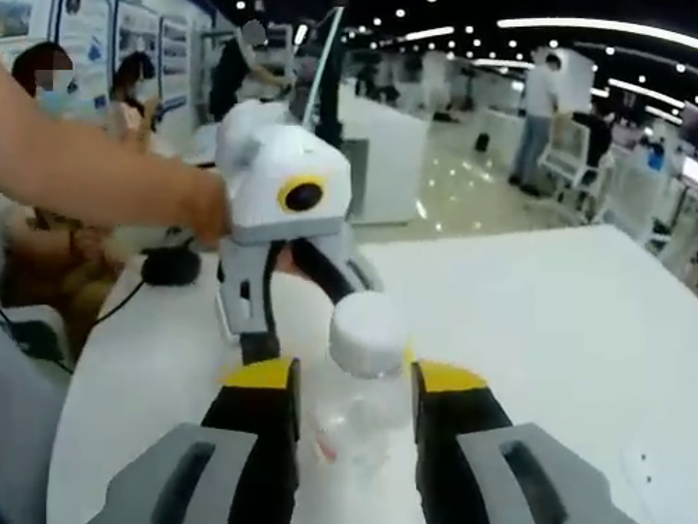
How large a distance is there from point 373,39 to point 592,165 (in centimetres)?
422.2

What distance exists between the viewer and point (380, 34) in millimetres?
4043

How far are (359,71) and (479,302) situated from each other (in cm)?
527.9

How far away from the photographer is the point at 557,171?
6.866 feet

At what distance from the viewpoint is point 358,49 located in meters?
4.21

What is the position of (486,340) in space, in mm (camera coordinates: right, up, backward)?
(162, -97, -318)

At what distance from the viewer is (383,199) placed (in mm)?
1967

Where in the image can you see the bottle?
[355,393]

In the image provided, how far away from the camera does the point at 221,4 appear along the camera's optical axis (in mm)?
3110

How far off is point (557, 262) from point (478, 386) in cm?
50.8

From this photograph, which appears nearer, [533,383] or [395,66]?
[533,383]

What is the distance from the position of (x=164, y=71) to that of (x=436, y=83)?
4.44 meters

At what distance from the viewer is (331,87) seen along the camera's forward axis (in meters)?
0.56

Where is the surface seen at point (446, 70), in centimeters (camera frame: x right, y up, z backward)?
(177.1, 343.6, -434.8)

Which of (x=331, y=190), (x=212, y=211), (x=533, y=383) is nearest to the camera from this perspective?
(x=331, y=190)

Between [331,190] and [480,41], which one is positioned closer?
[331,190]

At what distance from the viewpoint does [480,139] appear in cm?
415.4

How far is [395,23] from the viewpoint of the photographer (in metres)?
3.89
